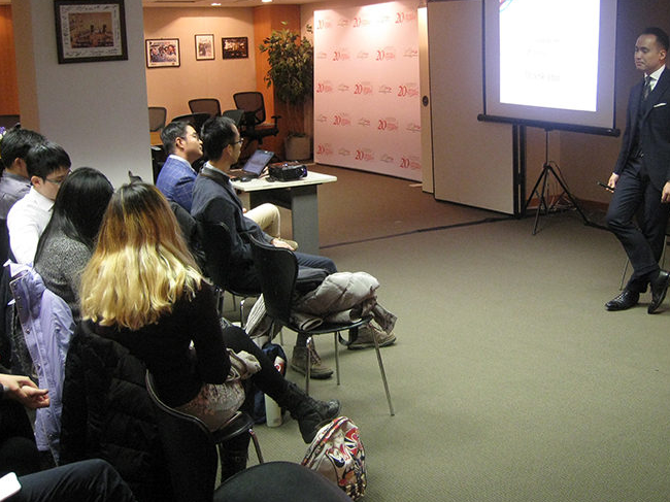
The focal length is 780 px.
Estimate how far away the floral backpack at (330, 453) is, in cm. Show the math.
Endpoints: (307, 448), (366, 488)
Real size ≈ 25.7 cm
Apparent size = sqrt((366 - 307)^2 + (488 - 448)^2) = 71 px
Distance from the camera = focal length * real size / apparent size = 780 * 25.7 / 71 = 282.3 cm
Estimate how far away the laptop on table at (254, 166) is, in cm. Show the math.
Endpoints: (236, 178), (271, 151)
Real size ≈ 34.1 cm
Apparent size = sqrt((271 - 236)^2 + (178 - 151)^2) = 44 px
Distance from the camera = focal length * real size / apparent size = 780 * 34.1 / 44 = 604.5 cm
